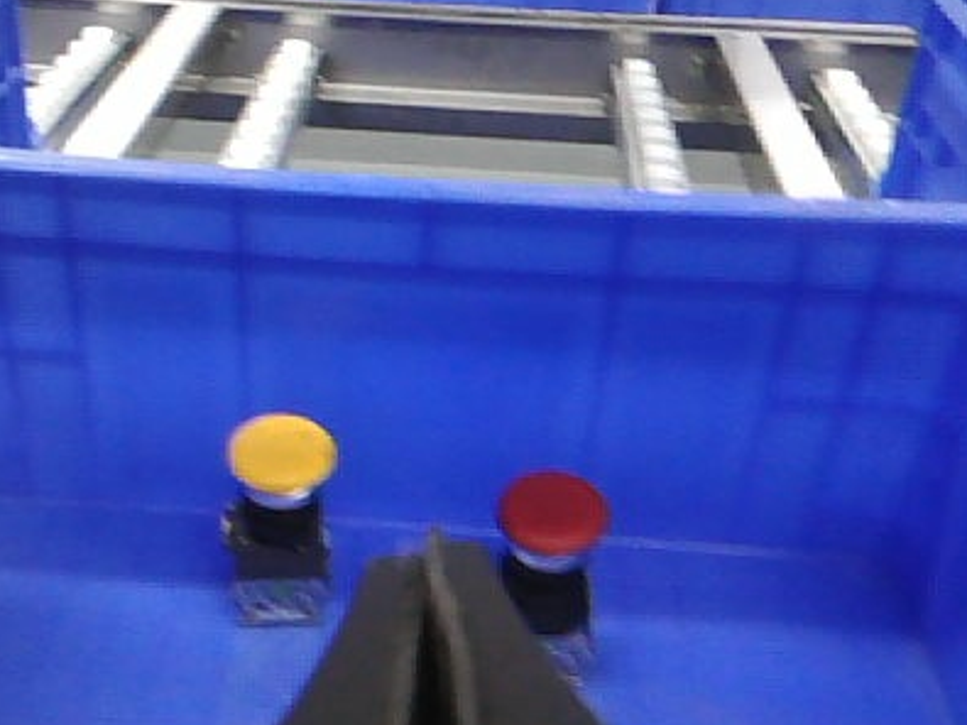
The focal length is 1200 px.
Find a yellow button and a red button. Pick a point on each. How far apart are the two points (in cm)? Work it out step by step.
Yellow button: pixel (277, 451), depth ~ 41.5 cm
Red button: pixel (549, 510), depth ~ 39.7 cm
Gap across the image ~ 9.4 cm
Depth gap = 41.5 - 39.7 = 1.8 cm
Total distance = sqrt(gap across the image**2 + depth gap**2) = sqrt(9.4**2 + 1.8**2) = 9.6 cm
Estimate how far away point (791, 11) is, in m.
1.335
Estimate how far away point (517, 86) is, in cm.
99.5
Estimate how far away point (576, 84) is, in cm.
100.1
